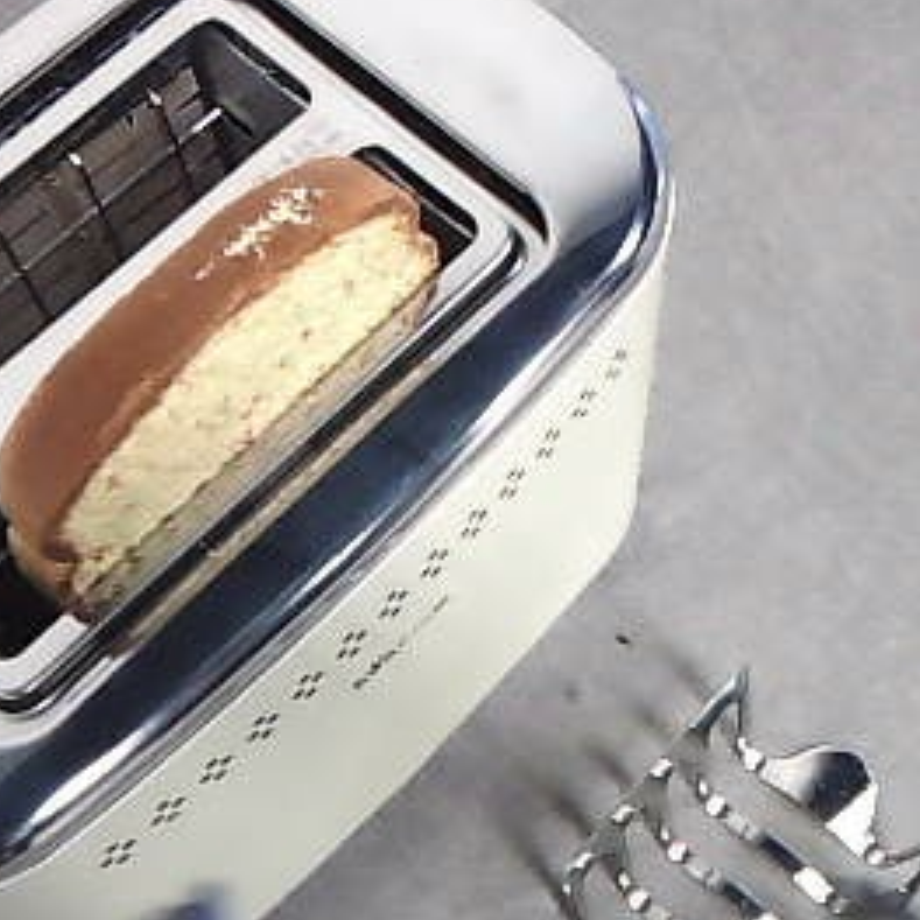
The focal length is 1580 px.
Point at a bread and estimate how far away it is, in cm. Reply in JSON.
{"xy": [313, 267], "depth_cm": 29.8}
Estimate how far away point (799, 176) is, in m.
0.57
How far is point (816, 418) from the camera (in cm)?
53.5
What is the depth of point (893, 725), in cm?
49.5
